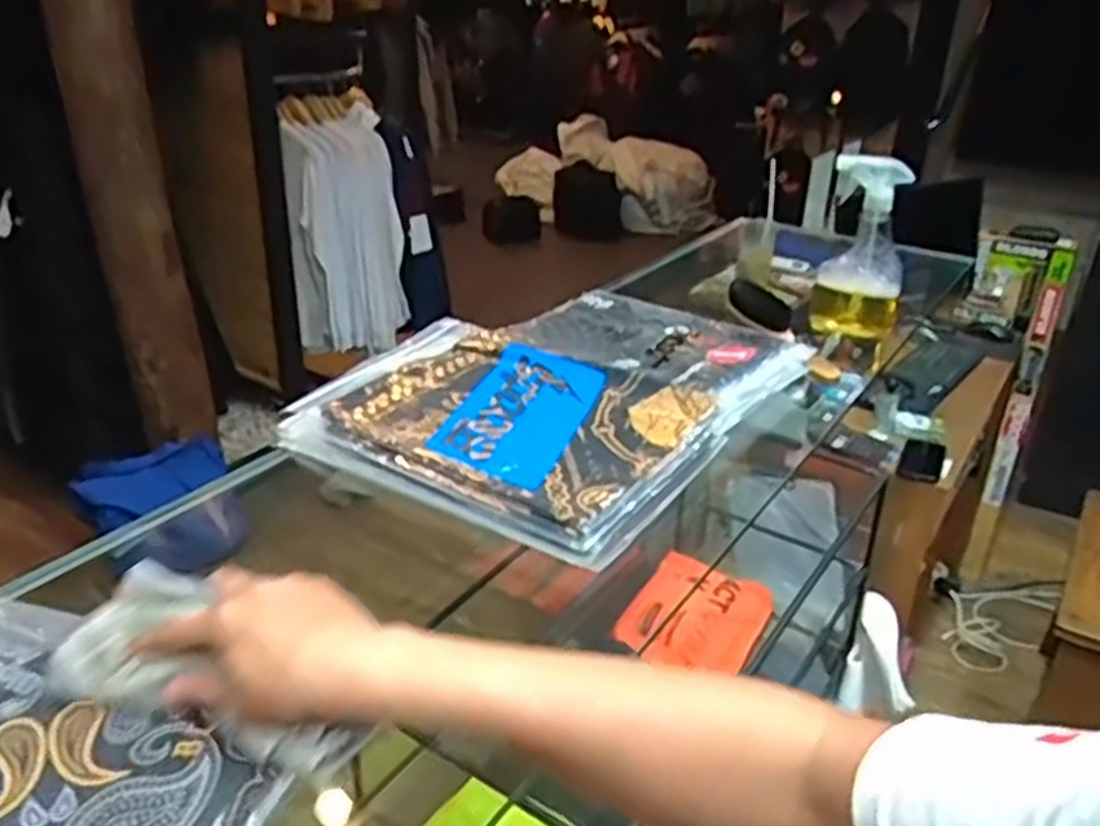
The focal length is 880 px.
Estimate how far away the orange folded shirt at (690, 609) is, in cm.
152.6
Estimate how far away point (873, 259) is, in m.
1.04
